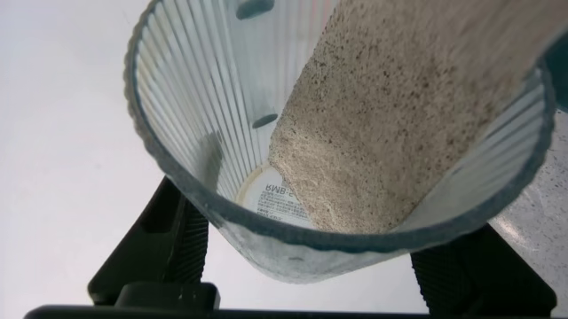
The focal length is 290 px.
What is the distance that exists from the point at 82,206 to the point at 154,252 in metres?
0.40

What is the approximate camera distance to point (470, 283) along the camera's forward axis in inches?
2.79

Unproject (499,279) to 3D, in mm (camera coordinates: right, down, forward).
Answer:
(55, 30, 71)

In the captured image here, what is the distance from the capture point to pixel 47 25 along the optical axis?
0.992 feet

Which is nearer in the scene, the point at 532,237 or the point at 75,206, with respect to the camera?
the point at 532,237

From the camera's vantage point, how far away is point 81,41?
30.8cm

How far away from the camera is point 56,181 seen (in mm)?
373

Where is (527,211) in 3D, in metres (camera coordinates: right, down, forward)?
(0.272, 0.058, 0.309)

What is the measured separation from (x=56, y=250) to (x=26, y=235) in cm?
4.3

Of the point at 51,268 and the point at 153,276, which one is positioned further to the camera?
the point at 51,268

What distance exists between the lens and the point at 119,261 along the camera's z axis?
7.0cm

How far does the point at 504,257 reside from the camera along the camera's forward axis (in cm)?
7.5

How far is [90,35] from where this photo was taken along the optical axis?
1.006 feet

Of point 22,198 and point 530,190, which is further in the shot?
point 22,198

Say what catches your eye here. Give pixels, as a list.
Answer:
- cup [265,115]

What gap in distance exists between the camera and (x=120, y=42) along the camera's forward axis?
31.1cm

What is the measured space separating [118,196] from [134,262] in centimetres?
37.5
